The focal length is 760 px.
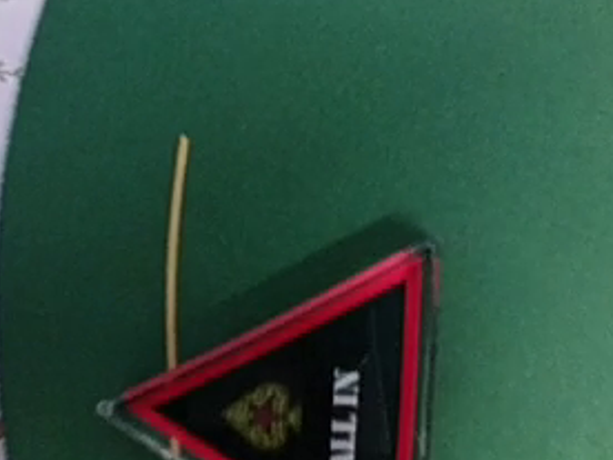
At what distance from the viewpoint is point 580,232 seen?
0.141 metres

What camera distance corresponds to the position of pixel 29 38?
148mm

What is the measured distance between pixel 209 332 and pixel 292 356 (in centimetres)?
1.7

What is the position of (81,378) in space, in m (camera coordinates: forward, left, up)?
(0.142, 0.044, -0.029)

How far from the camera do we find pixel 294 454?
135 mm

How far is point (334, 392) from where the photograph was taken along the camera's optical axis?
135 millimetres

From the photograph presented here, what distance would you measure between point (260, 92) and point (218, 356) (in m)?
0.051

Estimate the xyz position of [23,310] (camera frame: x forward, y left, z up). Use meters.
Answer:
(0.143, 0.056, -0.016)

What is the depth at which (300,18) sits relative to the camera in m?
0.145

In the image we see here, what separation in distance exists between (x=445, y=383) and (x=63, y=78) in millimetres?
96

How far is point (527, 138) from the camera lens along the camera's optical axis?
0.467 feet

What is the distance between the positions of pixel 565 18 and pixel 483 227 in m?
0.046

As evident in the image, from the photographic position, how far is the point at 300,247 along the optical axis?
0.142 metres

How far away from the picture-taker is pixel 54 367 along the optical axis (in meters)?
0.142

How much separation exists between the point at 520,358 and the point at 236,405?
0.054 metres

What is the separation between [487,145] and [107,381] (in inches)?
3.39

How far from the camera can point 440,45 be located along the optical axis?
14.4cm

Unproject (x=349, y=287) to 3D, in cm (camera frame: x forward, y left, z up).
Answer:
(13.6, -0.8, -1.0)
